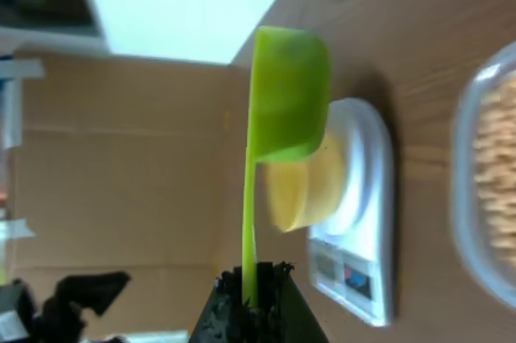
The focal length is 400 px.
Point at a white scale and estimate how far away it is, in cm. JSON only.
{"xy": [351, 239], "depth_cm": 39.9}
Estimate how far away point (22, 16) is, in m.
1.06
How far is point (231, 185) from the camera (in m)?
1.11
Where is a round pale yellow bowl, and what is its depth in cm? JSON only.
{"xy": [304, 183], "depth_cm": 36.5}
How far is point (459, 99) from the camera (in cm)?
29.4
